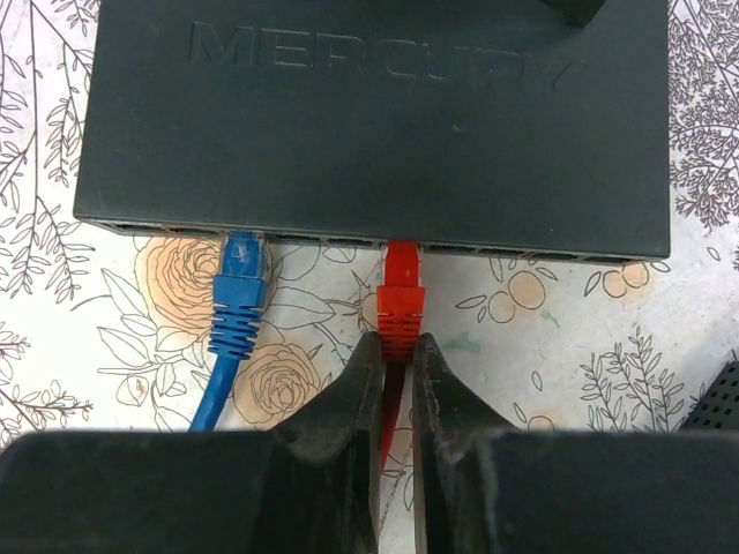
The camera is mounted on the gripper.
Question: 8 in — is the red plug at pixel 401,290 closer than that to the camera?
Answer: yes

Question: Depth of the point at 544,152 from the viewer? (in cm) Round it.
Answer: 13 cm from the camera.

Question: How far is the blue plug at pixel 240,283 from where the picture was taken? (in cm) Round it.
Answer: It's roughly 14 cm from the lens.

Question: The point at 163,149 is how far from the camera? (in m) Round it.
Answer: Roughly 0.13 m.

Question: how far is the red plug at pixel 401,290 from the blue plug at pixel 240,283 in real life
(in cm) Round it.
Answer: Around 4 cm.

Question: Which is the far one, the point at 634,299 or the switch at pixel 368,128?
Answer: Farther: the point at 634,299

